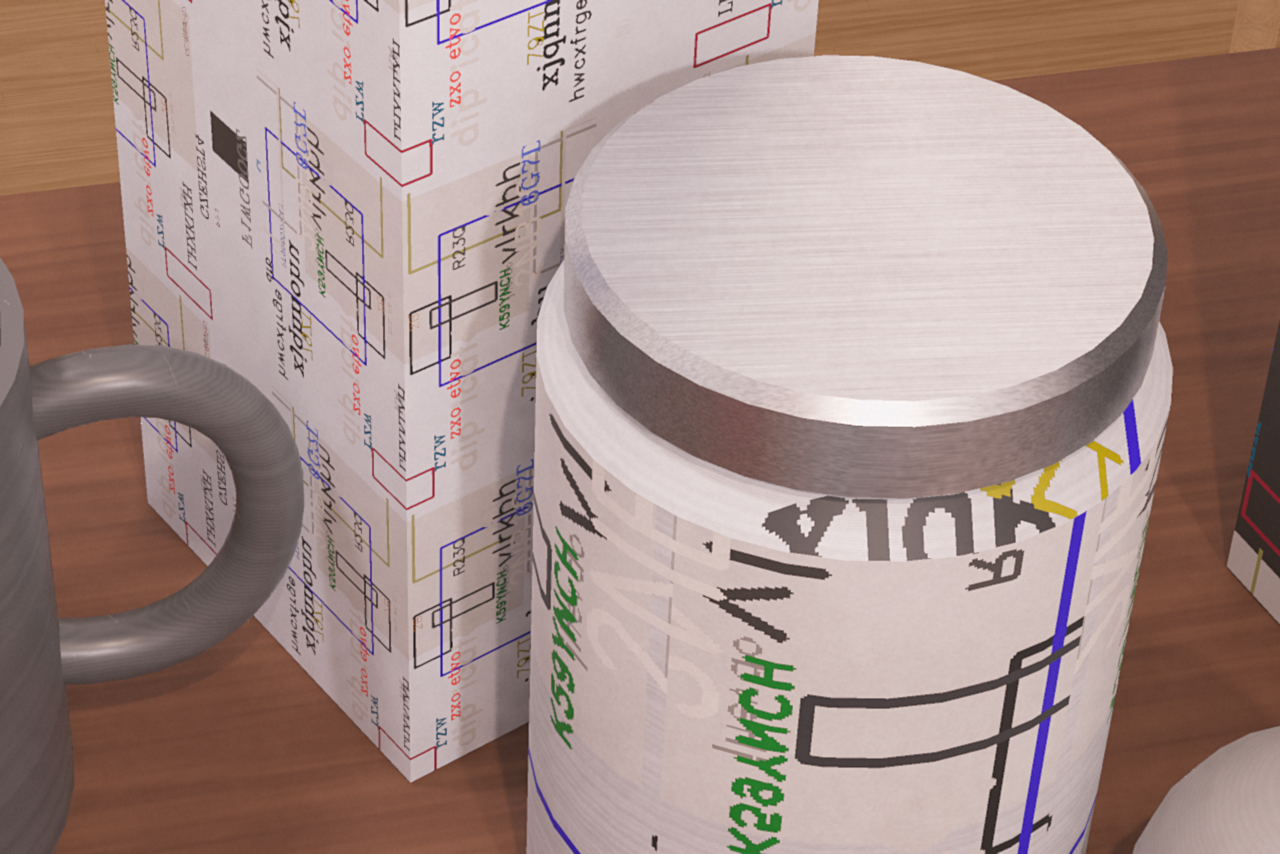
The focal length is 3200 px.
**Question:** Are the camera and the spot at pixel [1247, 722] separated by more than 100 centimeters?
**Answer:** no

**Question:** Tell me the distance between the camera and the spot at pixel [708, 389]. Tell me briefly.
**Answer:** Looks like 36.7 centimeters.

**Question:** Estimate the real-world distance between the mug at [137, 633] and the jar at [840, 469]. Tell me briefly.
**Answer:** Close to 14.1 centimeters.

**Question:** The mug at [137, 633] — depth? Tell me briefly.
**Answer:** Roughly 46.7 centimeters from the viewpoint.

